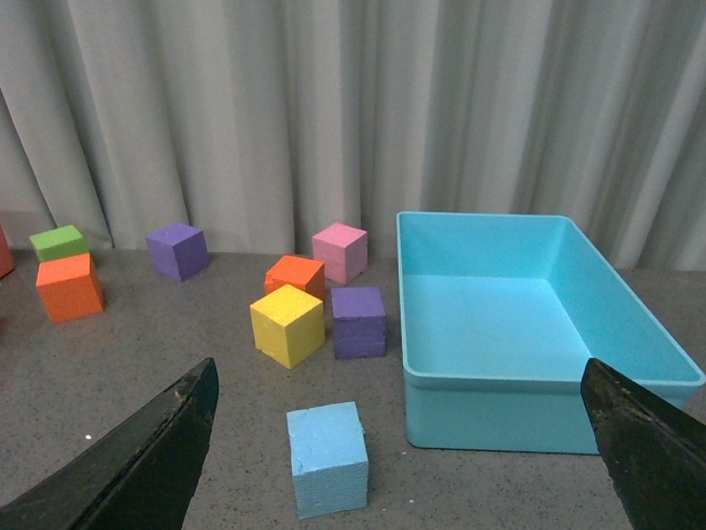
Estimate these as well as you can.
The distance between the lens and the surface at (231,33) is 22.2in.
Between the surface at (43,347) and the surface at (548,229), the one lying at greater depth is the surface at (548,229).
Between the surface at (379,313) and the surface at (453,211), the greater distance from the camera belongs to the surface at (453,211).
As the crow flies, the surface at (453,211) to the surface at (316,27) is 13.7in.
